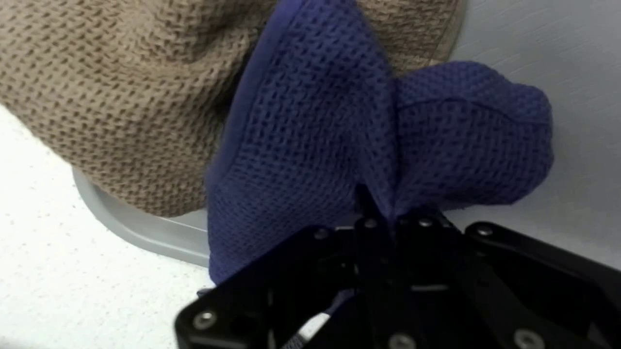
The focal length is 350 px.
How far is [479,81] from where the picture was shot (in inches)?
5.20

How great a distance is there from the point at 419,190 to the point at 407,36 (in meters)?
0.08

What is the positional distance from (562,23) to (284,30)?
0.469 feet

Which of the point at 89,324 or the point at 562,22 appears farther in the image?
the point at 89,324

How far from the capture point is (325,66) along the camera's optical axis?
13.6 cm

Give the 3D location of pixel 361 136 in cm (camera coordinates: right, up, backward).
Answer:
(1.9, 1.4, -14.4)

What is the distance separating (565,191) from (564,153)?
0.03 meters

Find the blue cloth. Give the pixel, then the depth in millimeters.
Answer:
(311,120), 146 millimeters

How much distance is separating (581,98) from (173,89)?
0.21 meters

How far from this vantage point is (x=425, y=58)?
18.4cm

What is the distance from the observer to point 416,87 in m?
0.14

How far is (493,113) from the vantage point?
13.1 cm

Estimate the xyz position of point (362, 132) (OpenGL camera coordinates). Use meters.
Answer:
(0.020, 0.016, -0.143)

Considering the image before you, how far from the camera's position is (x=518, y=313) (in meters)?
0.08

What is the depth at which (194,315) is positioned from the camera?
3.38 inches

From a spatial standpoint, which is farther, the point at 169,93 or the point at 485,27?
the point at 485,27

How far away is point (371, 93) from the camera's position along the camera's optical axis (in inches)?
5.44

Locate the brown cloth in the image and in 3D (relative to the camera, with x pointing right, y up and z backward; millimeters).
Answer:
[121,111], at (-78, 24, -144)

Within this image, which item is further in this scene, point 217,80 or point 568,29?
point 568,29
